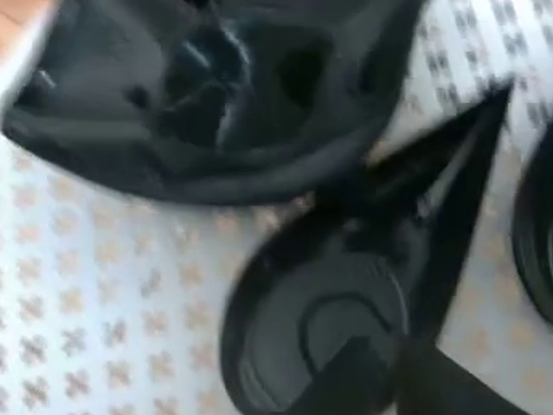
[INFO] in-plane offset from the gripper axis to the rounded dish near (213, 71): Left 1.5 inches / up 2.2 inches.
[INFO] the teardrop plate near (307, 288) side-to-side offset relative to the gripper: Left 0.7 inches.
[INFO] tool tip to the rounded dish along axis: 1.2 inches.
